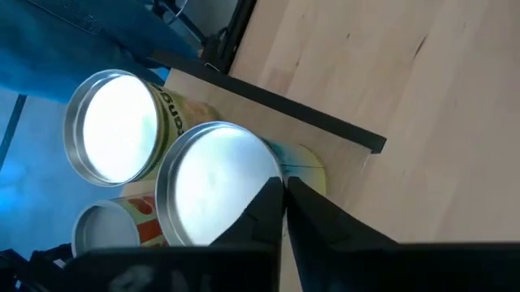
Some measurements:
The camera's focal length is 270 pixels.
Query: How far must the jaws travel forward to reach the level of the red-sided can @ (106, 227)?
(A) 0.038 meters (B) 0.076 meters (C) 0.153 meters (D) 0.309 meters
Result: B
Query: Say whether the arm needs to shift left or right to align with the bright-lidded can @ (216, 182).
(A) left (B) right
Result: A
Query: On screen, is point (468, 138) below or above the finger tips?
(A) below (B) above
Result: B
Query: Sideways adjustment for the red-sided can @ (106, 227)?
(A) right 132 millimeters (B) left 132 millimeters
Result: B
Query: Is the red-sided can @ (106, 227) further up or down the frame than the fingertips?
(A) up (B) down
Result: B
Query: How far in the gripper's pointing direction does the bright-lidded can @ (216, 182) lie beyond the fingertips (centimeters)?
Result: 2.0 centimeters.
